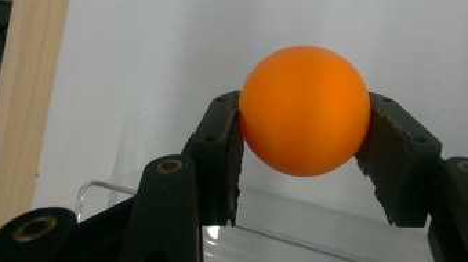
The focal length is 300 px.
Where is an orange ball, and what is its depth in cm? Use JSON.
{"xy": [304, 102], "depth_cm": 7.3}
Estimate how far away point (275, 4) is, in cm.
24.4
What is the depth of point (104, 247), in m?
0.059
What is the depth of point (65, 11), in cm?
29.8
